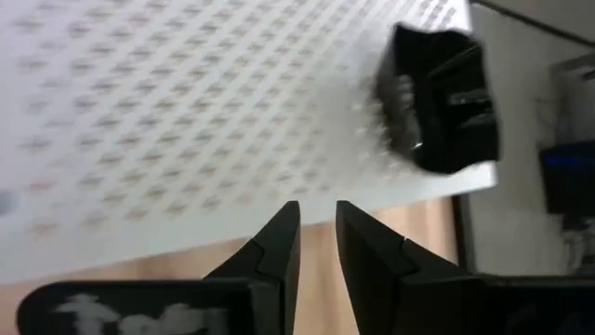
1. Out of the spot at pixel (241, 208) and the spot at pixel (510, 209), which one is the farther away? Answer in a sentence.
Of the pair the spot at pixel (241, 208) and the spot at pixel (510, 209), the one farther out is the spot at pixel (510, 209).
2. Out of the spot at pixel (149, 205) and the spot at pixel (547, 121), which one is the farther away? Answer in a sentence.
Of the pair the spot at pixel (149, 205) and the spot at pixel (547, 121), the one farther out is the spot at pixel (547, 121).
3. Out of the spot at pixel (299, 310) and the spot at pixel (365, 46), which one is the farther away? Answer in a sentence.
Of the pair the spot at pixel (299, 310) and the spot at pixel (365, 46), the one farther out is the spot at pixel (299, 310).
